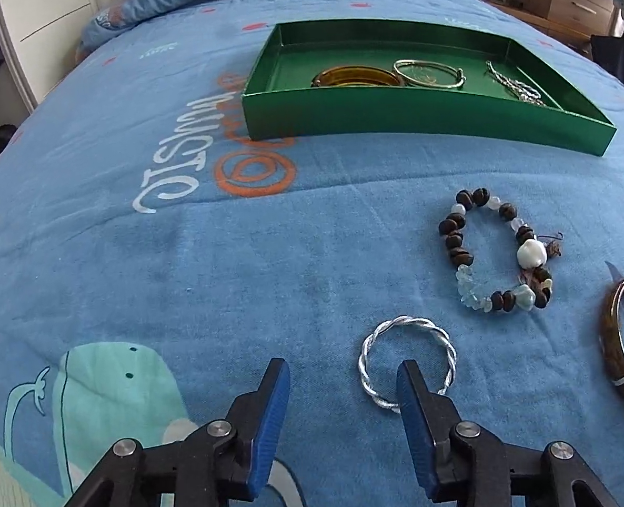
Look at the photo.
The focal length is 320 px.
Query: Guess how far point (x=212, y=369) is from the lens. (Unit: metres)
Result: ~0.128 m
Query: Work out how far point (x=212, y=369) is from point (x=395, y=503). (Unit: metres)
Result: ~0.093 m
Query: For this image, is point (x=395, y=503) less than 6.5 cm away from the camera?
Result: No
